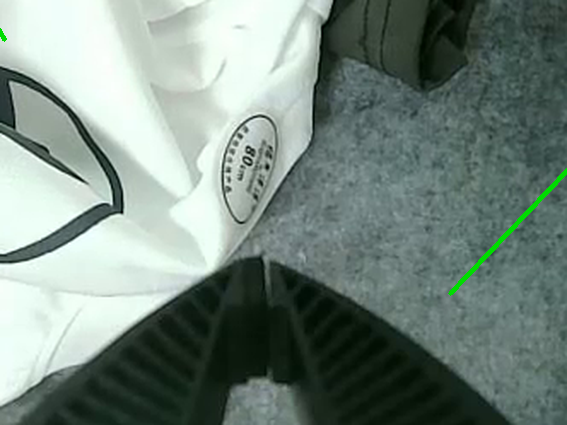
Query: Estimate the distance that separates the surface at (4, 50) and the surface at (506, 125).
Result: roughly 161 millimetres
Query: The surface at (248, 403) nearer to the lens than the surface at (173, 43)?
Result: no
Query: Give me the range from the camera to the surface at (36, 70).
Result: roughly 231 millimetres
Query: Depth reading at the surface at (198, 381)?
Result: roughly 102 millimetres
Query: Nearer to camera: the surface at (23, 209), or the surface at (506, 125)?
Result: the surface at (23, 209)
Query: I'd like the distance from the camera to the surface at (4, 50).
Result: roughly 229 millimetres
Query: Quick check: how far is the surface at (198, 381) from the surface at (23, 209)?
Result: roughly 119 millimetres
